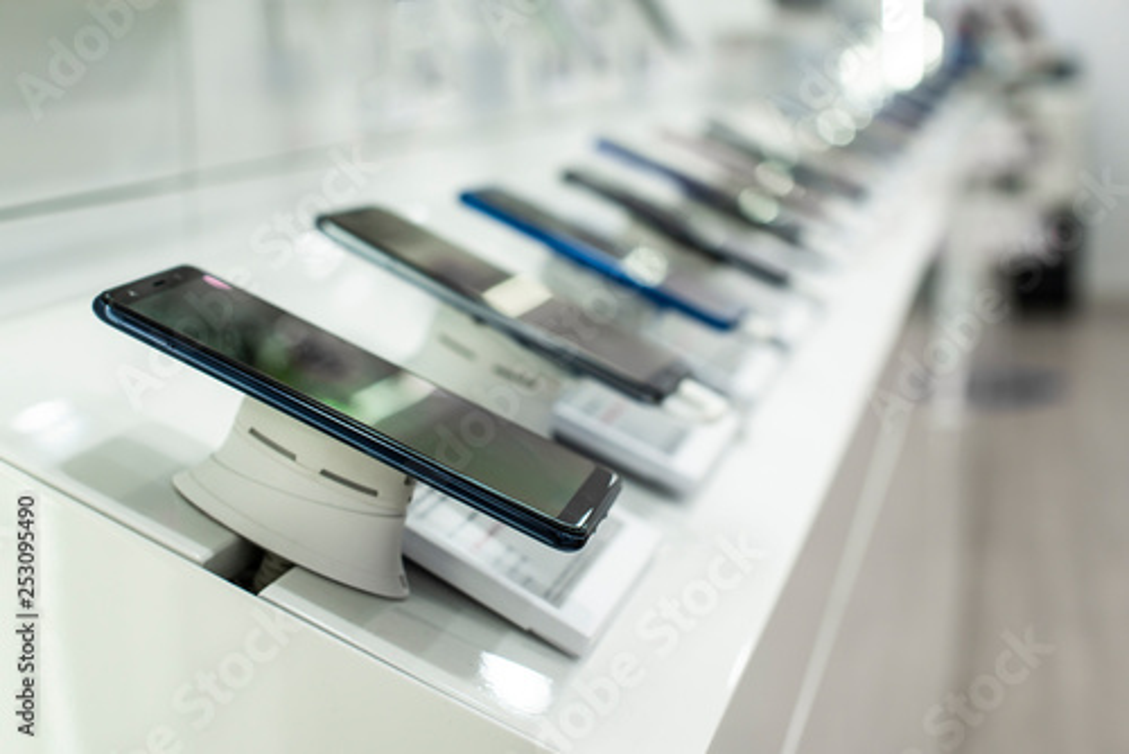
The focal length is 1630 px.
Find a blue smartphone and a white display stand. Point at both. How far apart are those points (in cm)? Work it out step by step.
Blue smartphone: at (366, 402), depth: about 44.3 cm
White display stand: at (305, 500), depth: about 44.5 cm
Offset in the image plane: about 3.1 cm
Depth offset = 44.5 - 44.3 = 0.2 cm
Distance = sqrt(offset in the image plane^2 + depth offset^2) = sqrt(3.1^2 + 0.2^2) = 3.1 cm
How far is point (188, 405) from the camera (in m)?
0.498
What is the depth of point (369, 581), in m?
0.452
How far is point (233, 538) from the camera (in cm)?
44.7
